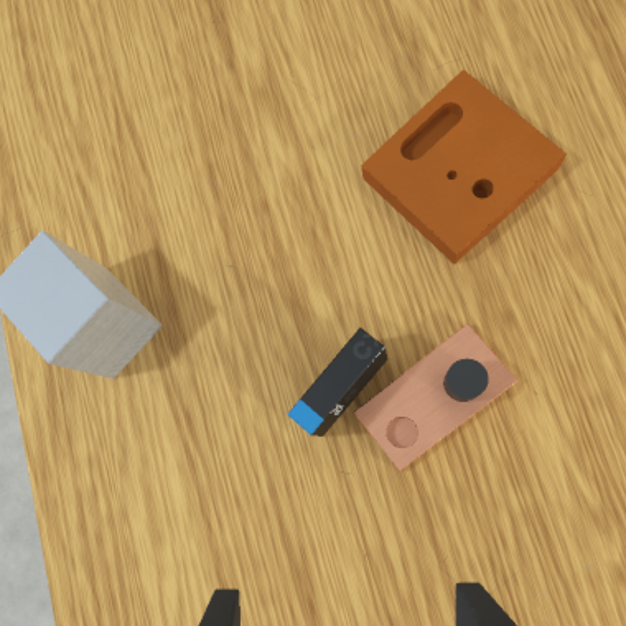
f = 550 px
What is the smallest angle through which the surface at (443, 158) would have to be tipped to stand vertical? 90°
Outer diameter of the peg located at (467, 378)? 2.0cm
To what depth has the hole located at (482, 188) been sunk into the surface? 1.3cm
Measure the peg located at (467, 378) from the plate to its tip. 2.2cm
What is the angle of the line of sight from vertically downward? 16°
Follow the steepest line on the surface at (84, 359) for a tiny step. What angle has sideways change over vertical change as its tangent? 0°
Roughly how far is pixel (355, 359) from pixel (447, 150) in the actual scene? 13.2cm
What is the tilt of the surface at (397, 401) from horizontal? 0°
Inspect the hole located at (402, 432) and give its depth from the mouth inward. 0.6cm
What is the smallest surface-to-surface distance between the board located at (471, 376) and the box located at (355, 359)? 0.5cm
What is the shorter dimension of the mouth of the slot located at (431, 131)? 1.4cm
